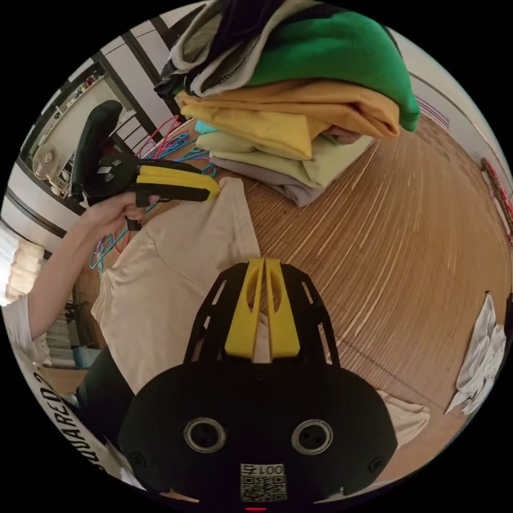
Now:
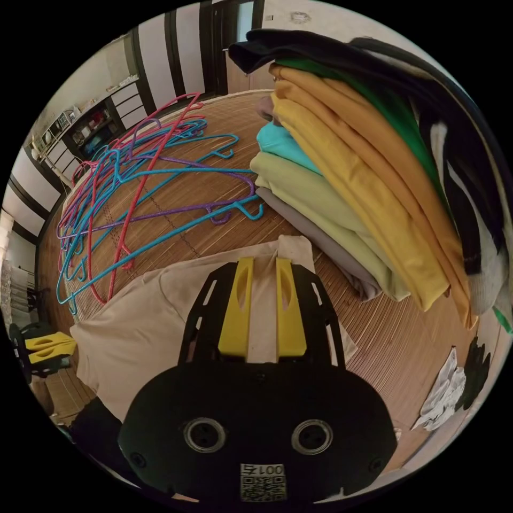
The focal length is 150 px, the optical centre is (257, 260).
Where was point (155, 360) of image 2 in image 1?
[140, 272]
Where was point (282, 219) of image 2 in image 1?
[229, 171]
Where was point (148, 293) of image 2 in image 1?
[144, 232]
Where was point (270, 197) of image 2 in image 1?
[217, 160]
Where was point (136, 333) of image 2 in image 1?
[134, 259]
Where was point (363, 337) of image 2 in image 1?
[309, 241]
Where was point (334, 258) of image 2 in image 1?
[261, 179]
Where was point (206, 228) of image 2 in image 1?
hidden
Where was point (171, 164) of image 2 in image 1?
hidden
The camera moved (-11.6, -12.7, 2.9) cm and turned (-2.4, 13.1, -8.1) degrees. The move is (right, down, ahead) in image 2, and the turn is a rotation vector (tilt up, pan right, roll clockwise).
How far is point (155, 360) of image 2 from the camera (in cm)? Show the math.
Match in image 1: (140, 272)
Lens distortion: too large to triangulate
Depth ≈ 12.0 cm
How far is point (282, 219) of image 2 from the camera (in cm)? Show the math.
Match in image 1: (229, 171)
Lens distortion: too large to triangulate
Depth ≈ 19.6 cm
